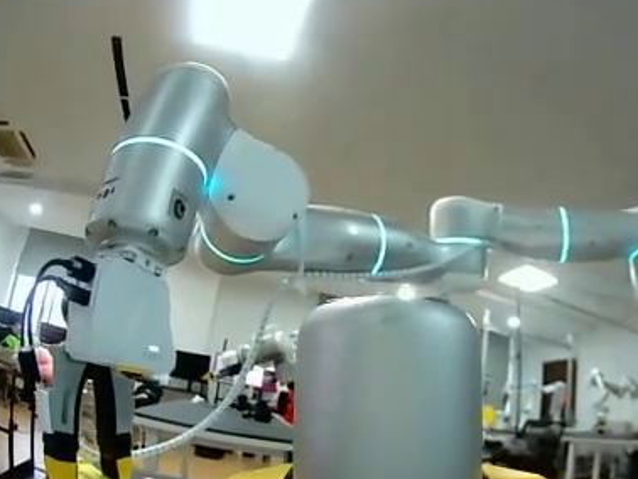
the probe @ [385, 456] distance from viewpoint = 6 cm.
the spot at [130, 164] depth (from camera) = 26 cm.
closer one (the spot at [534, 457], the spot at [427, 447]) = The spot at [427, 447].
the spot at [184, 371] camera depth = 407 cm.
the spot at [240, 446] depth (from camera) = 114 cm.
farther from viewpoint the spot at [530, 349] vs the spot at [294, 154] = The spot at [530, 349].
